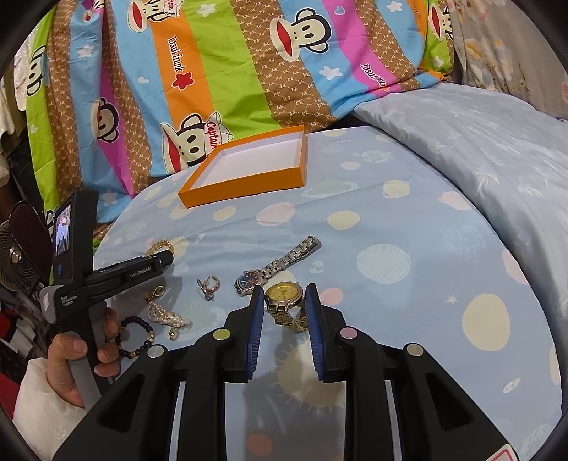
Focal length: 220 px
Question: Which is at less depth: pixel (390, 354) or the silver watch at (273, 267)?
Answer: pixel (390, 354)

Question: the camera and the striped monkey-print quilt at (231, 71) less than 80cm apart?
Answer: yes

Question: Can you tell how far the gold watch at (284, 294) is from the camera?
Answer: 12.6cm

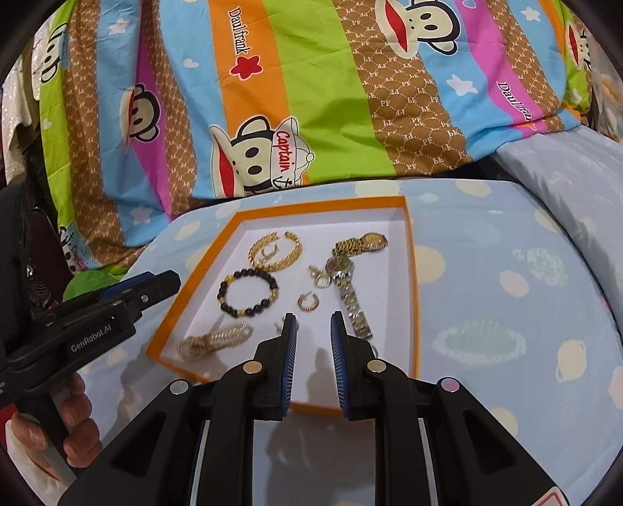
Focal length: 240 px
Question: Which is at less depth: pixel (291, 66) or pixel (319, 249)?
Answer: pixel (319, 249)

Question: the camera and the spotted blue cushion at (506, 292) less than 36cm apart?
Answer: yes

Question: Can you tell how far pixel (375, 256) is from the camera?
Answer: 22.0cm

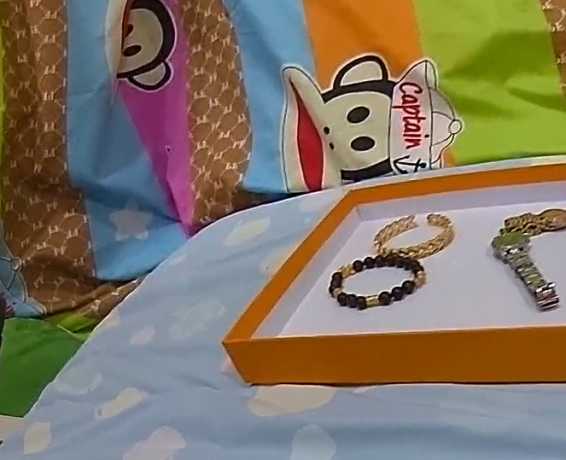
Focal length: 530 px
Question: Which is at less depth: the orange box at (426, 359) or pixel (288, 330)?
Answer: the orange box at (426, 359)

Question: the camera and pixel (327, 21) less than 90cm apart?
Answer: yes

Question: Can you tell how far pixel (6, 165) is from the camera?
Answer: 67.5cm

